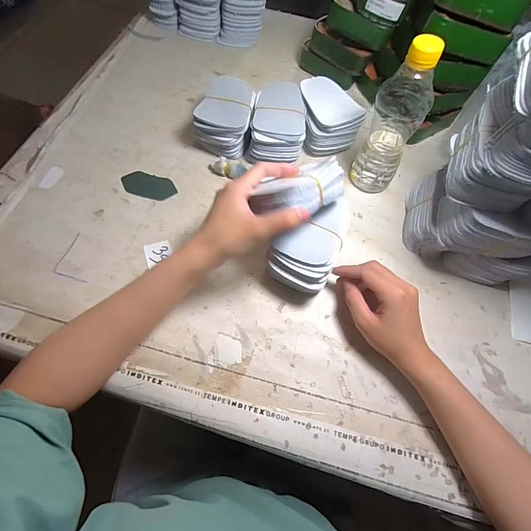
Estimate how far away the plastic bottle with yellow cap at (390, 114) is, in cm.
37.9
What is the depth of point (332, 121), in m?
0.440
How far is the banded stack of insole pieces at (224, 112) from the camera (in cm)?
45.3
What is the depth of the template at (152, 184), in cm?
43.2
